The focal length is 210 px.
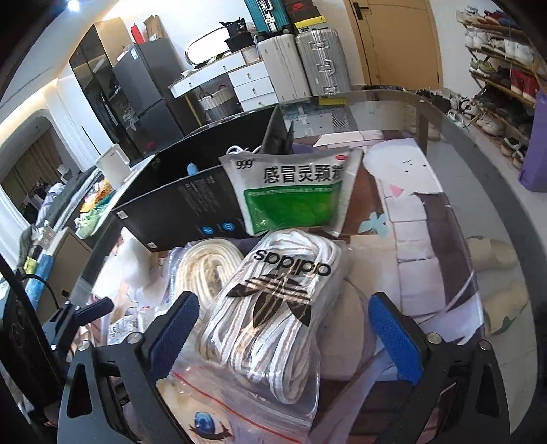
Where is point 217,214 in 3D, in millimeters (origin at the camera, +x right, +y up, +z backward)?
(-53, 18, -161)

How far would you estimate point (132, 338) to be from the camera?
0.061m

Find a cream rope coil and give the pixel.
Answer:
[204, 266]

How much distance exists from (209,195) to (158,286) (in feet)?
0.361

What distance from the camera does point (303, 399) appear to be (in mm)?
91

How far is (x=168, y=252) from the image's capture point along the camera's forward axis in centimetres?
20.4

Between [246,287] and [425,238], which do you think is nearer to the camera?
[246,287]

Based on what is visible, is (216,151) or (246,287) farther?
(216,151)

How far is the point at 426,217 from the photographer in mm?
141

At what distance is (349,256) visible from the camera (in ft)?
0.468

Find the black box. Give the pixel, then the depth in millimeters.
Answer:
(178, 212), 161 millimeters

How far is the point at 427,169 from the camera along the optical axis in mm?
174

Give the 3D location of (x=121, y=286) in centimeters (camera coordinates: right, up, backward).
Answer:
(-19.9, -6.0, -19.6)

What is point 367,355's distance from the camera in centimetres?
9.8

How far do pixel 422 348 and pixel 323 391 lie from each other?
0.208ft

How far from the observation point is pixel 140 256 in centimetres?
18.1

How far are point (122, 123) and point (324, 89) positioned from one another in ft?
8.217

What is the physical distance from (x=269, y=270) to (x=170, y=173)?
229mm

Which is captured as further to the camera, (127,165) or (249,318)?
(127,165)
